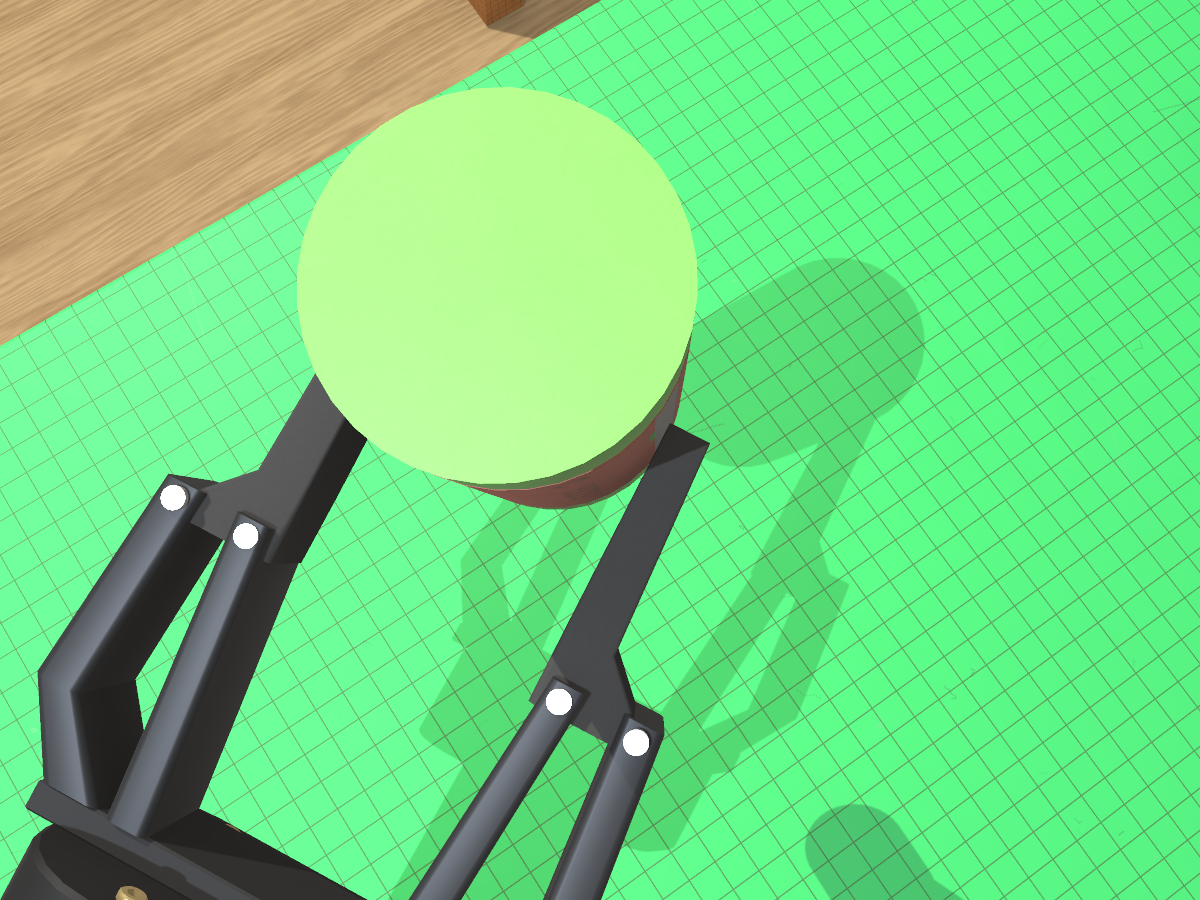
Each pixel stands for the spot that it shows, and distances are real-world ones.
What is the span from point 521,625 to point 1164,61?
34.9cm

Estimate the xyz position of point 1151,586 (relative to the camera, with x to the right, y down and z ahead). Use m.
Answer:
(0.204, 0.050, 0.432)

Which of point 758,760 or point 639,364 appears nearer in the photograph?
point 639,364

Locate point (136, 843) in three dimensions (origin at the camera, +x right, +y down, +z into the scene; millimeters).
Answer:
(-82, 69, 206)

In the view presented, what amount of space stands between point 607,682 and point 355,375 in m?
0.081

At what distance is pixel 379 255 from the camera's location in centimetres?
15.3

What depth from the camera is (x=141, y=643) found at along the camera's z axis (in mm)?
223

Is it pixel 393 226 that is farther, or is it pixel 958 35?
pixel 958 35

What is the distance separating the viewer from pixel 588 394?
150 mm

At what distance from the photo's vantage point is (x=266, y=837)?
40.1 centimetres

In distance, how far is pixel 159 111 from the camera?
4.561ft

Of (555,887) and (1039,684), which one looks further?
(1039,684)

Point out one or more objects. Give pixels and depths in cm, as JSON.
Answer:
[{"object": "bottle", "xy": [503, 295], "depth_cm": 15.2}]

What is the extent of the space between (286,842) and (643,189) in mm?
321

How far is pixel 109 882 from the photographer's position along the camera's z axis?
19.7cm

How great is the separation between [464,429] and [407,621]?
0.281 m

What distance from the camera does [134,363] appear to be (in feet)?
1.437

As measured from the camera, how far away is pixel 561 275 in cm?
15.2
